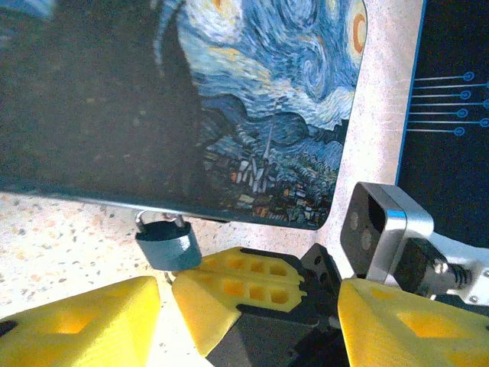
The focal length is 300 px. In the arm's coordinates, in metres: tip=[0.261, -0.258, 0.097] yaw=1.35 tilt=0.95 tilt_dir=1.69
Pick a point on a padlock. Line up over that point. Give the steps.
Padlock: pixel (169, 245)
Where the gripper would land: (145, 248)
Offset right in the picture ≈ 0.007 m
Offset up in the picture ≈ 0.001 m
Picture right, in the arm's axes = (cos(yaw), sin(yaw)) = (cos(1.35), sin(1.35)) = (0.219, 0.976)
Picture up, in the arm's axes = (-sin(yaw), cos(yaw)) = (-0.976, 0.219)
Move = offset right × picture right + offset up × picture up = 0.007 × (0.219, 0.976) + 0.001 × (-0.976, 0.219) = (0.001, 0.007) m
Goal = tip + move = (0.261, -0.258) + (0.001, 0.007) = (0.262, -0.251) m
Length of the move = √(0.001² + 0.007²) = 0.007 m
Lined up before the move (within 0.02 m)? 0.007 < 0.02, so yes
